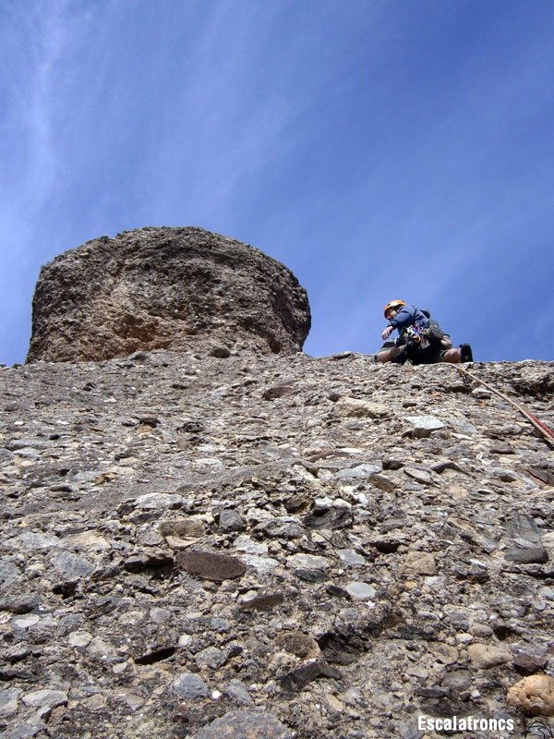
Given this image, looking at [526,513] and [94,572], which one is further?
[526,513]

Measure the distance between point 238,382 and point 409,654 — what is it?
6557mm

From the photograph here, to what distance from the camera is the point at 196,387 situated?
384 inches

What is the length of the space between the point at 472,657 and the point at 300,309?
41.8ft

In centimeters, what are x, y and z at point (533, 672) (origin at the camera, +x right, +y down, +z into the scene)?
(126, 149, 320)

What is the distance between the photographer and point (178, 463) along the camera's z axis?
247 inches

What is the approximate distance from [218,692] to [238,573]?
3.01 feet

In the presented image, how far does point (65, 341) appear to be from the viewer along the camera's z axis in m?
12.8

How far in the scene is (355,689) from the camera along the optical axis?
3.16 meters

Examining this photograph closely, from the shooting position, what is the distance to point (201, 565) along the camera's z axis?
4.05m

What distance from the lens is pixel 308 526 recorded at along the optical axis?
14.9 ft

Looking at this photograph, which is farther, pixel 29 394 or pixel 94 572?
pixel 29 394

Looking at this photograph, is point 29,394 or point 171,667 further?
point 29,394

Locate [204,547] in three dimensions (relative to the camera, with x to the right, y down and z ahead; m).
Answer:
(-0.48, 1.17, 4.27)

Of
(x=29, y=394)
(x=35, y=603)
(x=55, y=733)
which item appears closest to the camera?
(x=55, y=733)

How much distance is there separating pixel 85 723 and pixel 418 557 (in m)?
2.20

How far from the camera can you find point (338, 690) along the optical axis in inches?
124

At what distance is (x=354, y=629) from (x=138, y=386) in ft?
21.9

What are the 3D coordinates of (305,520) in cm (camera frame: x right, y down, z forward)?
(20, 107, 460)

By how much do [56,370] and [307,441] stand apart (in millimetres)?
5153

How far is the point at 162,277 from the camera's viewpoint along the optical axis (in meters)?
13.6

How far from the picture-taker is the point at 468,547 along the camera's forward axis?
4289 mm

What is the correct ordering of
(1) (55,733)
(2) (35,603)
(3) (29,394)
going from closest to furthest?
(1) (55,733)
(2) (35,603)
(3) (29,394)
